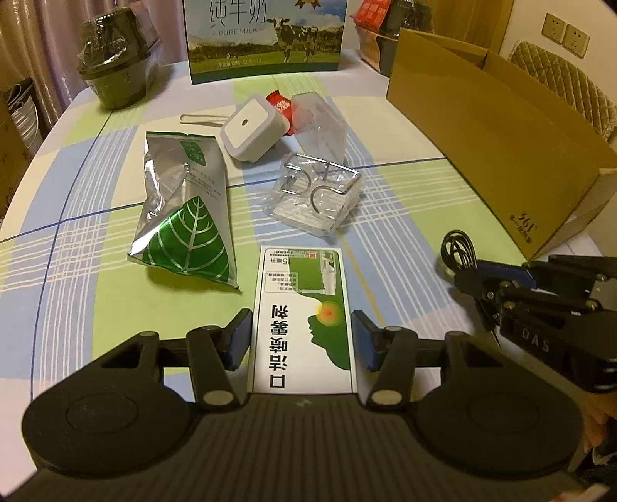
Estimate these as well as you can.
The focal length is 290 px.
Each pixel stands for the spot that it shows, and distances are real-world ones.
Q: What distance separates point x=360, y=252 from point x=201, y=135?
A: Looks like 216 mm.
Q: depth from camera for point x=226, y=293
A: The depth is 205 mm.
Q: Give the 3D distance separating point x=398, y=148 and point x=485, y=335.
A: Somewhere around 242 mm.
